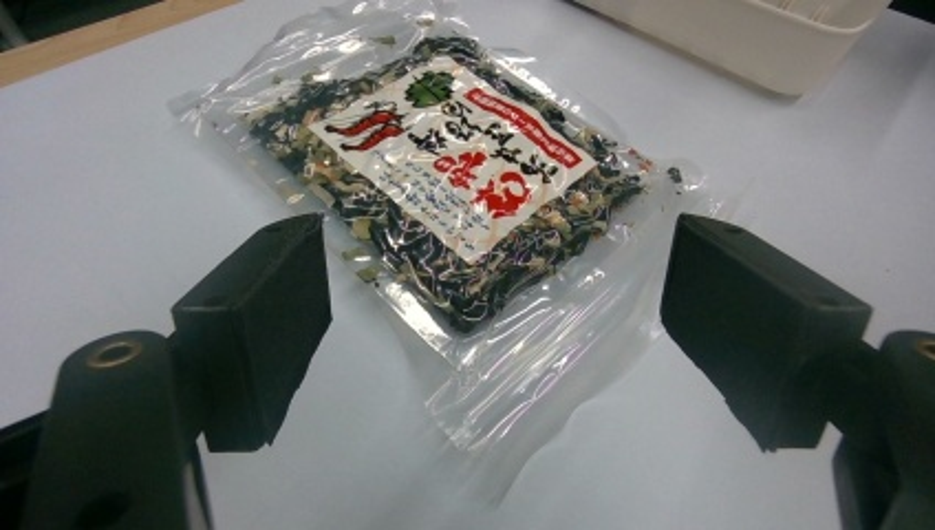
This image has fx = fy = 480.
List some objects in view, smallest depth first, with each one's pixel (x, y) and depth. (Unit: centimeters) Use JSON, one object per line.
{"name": "clear plastic food packet", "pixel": [479, 202], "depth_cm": 22.6}
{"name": "white plastic basket", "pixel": [786, 47], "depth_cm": 29.9}

